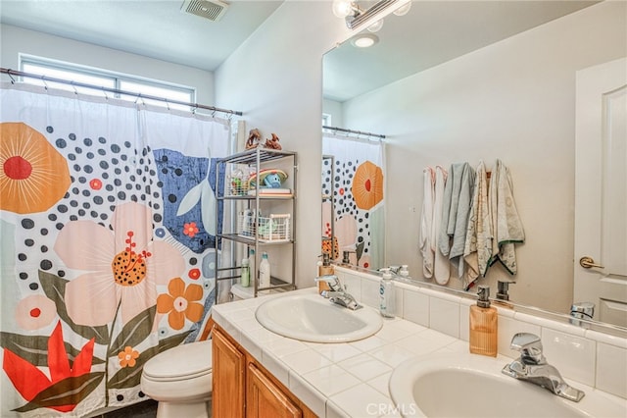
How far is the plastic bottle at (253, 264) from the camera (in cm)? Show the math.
Edge pixels: (250, 248), (253, 284)
Real size ≈ 25.1 cm
Apparent size = √((253 - 250)² + (284 - 248)²) = 36 px
Focal length ≈ 310 px
Distance = focal length · real size / apparent size = 310 · 25.1 / 36 = 216.1 cm
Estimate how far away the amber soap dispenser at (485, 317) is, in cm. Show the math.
Edge pixels: (483, 285), (483, 355)
Real size ≈ 19.1 cm
Apparent size = 355 - 285 = 70 px
Distance = focal length · real size / apparent size = 310 · 19.1 / 70 = 84.6 cm
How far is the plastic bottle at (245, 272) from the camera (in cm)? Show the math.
Edge pixels: (245, 258), (245, 287)
Real size ≈ 19.7 cm
Apparent size = 287 - 258 = 29 px
Distance = focal length · real size / apparent size = 310 · 19.7 / 29 = 210.6 cm
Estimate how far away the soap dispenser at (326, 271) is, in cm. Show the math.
Edge pixels: (324, 253), (321, 293)
Real size ≈ 19.3 cm
Apparent size = √((324 - 321)² + (293 - 253)²) = 40 px
Distance = focal length · real size / apparent size = 310 · 19.3 / 40 = 149.6 cm
